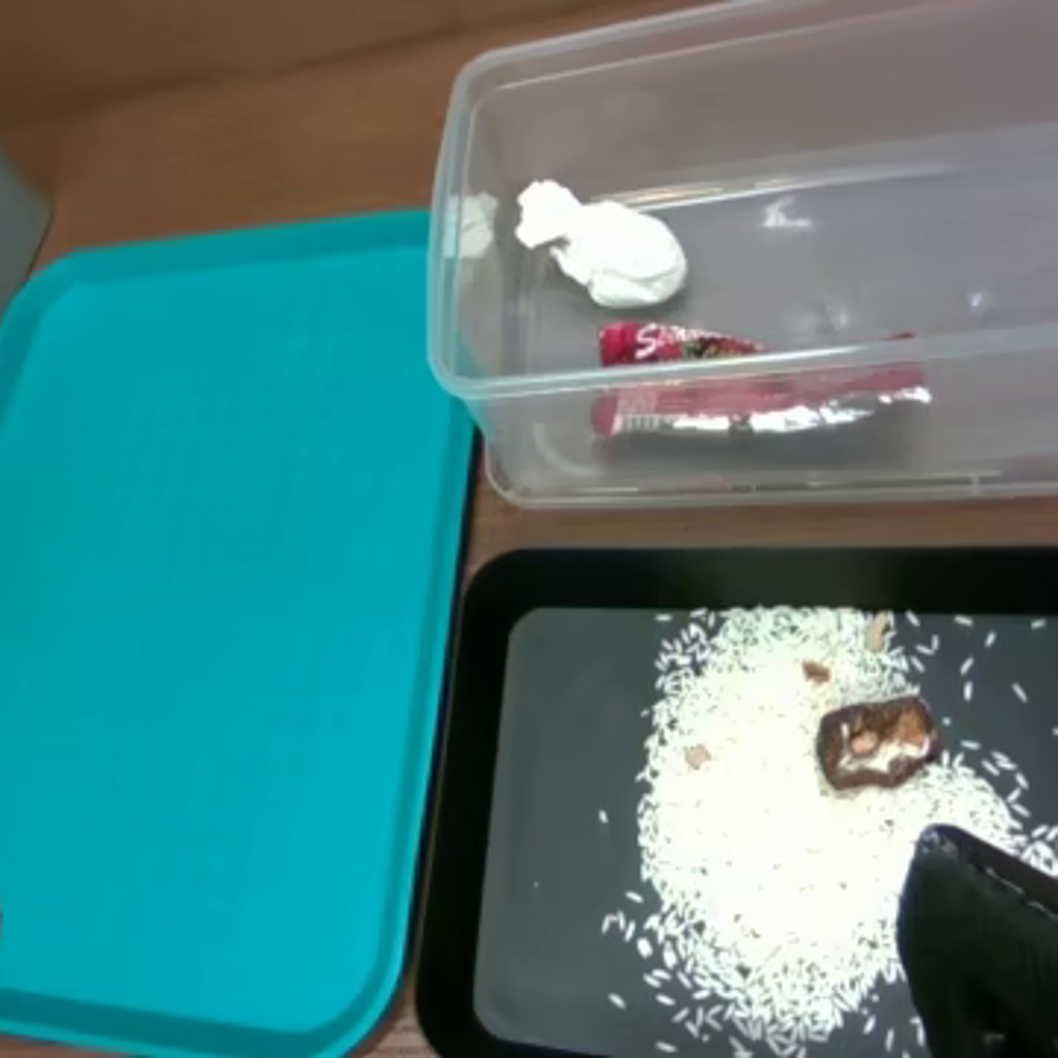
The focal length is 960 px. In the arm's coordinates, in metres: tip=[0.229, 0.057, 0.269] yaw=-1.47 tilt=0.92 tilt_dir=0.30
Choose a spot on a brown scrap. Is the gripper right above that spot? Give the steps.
Brown scrap: pixel (877, 742)
Spot straight below the gripper: (644, 970)
Offset right in the picture ≈ 0.087 m
Offset up in the picture ≈ 0.072 m
Picture right, in the arm's axes = (cos(yaw), sin(yaw)) = (cos(-1.47), sin(-1.47)) = (0.101, -0.995)
Picture up, in the arm's axes = (-sin(yaw), cos(yaw)) = (0.995, 0.101)
Move = offset right × picture right + offset up × picture up = 0.087 × (0.101, -0.995) + 0.072 × (0.995, 0.101) = (0.080, -0.079) m
Goal = tip + move = (0.229, 0.057) + (0.080, -0.079) = (0.309, -0.022) m
Distance to move = √(0.080² + (-0.079)²) = 0.112 m
Lined up (within 0.02 m)? 0.112 ≥ 0.02, so no
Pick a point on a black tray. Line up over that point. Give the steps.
Black tray: pixel (509, 850)
Spot straight below the gripper: (644, 970)
Offset right in the picture ≈ -0.048 m
Offset up in the picture ≈ 0.043 m
Picture right, in the arm's axes = (cos(yaw), sin(yaw)) = (cos(-1.47), sin(-1.47)) = (0.101, -0.995)
Picture up, in the arm's axes = (-sin(yaw), cos(yaw)) = (0.995, 0.101)
Move = offset right × picture right + offset up × picture up = -0.048 × (0.101, -0.995) + 0.043 × (0.995, 0.101) = (0.038, 0.052) m
Goal = tip + move = (0.229, 0.057) + (0.038, 0.052) = (0.267, 0.109) m
Distance to move = √(0.038² + 0.052²) = 0.064 m
Lined up already (within 0.02 m)? 0.064 ≥ 0.02, so no
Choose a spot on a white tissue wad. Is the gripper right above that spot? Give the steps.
White tissue wad: pixel (603, 245)
Spot straight below the gripper: (644, 970)
Offset right in the picture ≈ 0.011 m, after correcting for the viewing angle (in raw pixels, the point is left of the landing spot)
Offset up in the picture ≈ 0.305 m
Picture right, in the arm's axes = (cos(yaw), sin(yaw)) = (cos(-1.47), sin(-1.47)) = (0.101, -0.995)
Picture up, in the arm's axes = (-sin(yaw), cos(yaw)) = (0.995, 0.101)
Move = offset right × picture right + offset up × picture up = 0.011 × (0.101, -0.995) + 0.305 × (0.995, 0.101) = (0.305, 0.020) m
Goal = tip + move = (0.229, 0.057) + (0.305, 0.020) = (0.534, 0.077) m
Distance to move = √(0.305² + 0.020²) = 0.306 m
Lined up (within 0.02 m)? 0.306 ≥ 0.02, so no
